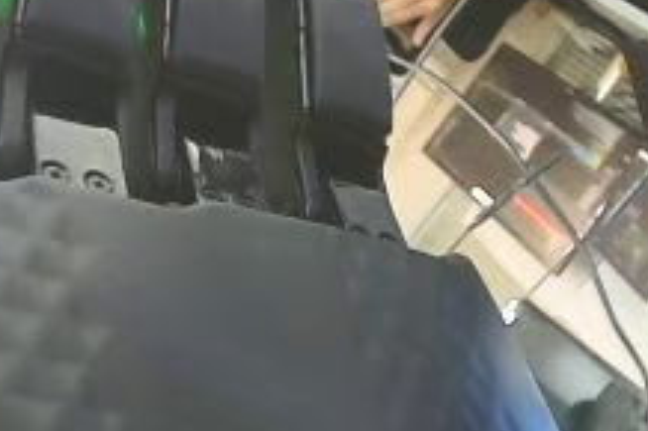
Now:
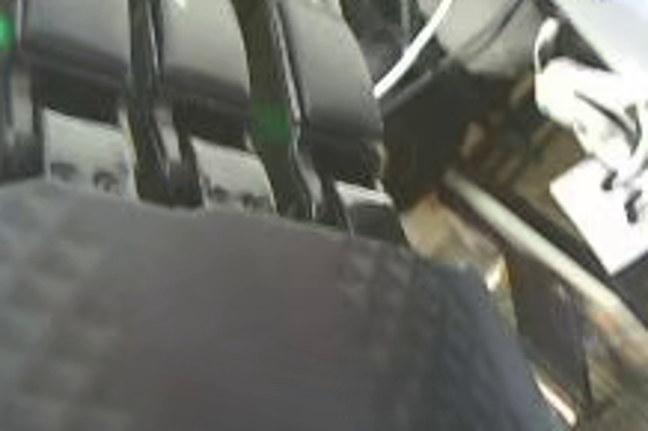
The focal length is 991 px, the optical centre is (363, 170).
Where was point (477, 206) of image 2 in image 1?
out of view
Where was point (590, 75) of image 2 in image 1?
out of view
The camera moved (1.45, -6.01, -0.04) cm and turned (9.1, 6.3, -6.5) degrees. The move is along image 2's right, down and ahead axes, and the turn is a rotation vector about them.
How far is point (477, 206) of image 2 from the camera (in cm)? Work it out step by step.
In image 1: out of view, so can't triangulate
Estimated depth ≈ 212.6 cm
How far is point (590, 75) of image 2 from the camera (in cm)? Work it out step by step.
In image 1: out of view, so can't triangulate
Estimated depth ≈ 116.1 cm
